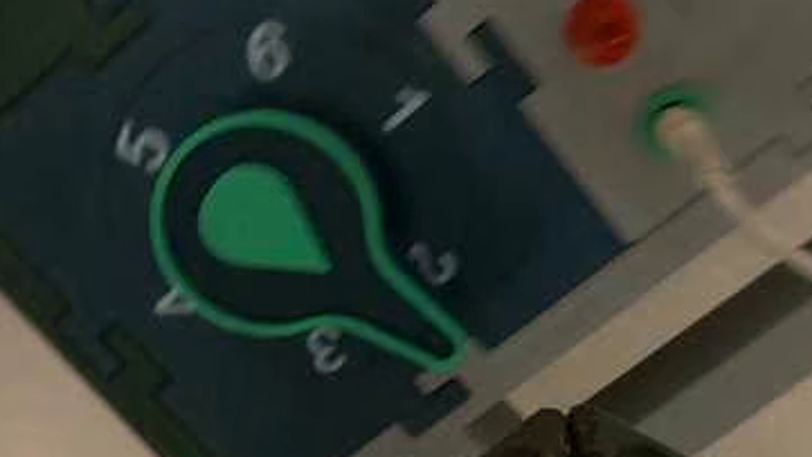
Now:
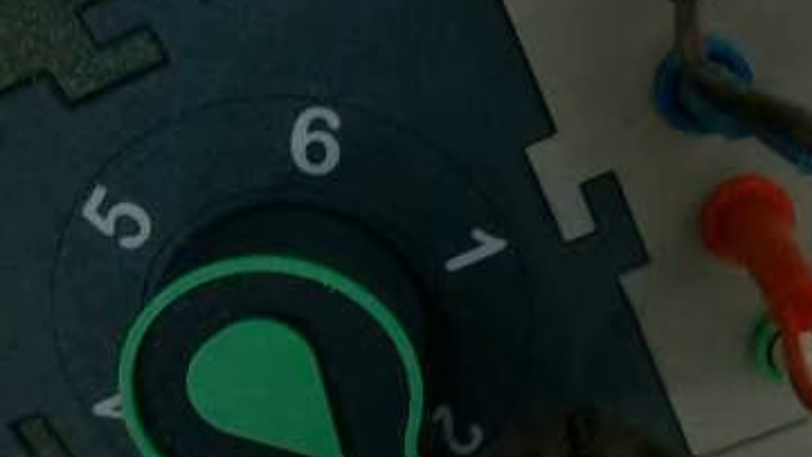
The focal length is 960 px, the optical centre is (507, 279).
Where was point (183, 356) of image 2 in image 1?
[194, 208]
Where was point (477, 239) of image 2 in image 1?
[401, 101]
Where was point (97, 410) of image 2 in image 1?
[159, 310]
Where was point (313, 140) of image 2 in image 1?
[265, 52]
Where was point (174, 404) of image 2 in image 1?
[198, 252]
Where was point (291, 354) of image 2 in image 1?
[272, 187]
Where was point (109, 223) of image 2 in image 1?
[136, 153]
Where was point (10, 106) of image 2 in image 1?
[54, 80]
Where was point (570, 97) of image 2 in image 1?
out of view
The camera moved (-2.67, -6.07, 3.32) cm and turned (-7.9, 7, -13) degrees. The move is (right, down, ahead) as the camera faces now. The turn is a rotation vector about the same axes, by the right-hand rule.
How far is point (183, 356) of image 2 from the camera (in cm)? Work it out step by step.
In image 1: (194, 208)
Lens distortion: small
Without the rotation = (194, 208) rotated by (7.9, -7, 13) degrees = (91, -22)
Disparity in y = -22 - 356 = -378 px
Pixels from centre = -22 - 279 = -301 px
Depth = (focal length * move down - pixels from centre * move ahead) / disparity = (960 * (-6.07) - (-301) * 3.32) / (-378) = (-5827.2 - (-999.32)) / (-378) = -4827.88 / (-378) = 12.8 cm
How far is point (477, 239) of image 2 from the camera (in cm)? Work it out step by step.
In image 1: (401, 101)
Lens distortion: small
Without the rotation = (401, 101) rotated by (7.9, -7, 13) degrees = (336, -79)
Disparity in y = -79 - 239 = -318 px
Pixels from centre = -79 - 279 = -358 px
Depth = (focal length * move down - pixels from centre * move ahead) / disparity = (960 * (-6.07) - (-358) * 3.32) / (-318) = (-5827.2 - (-1188.56)) / (-318) = -4638.64 / (-318) = 14.6 cm
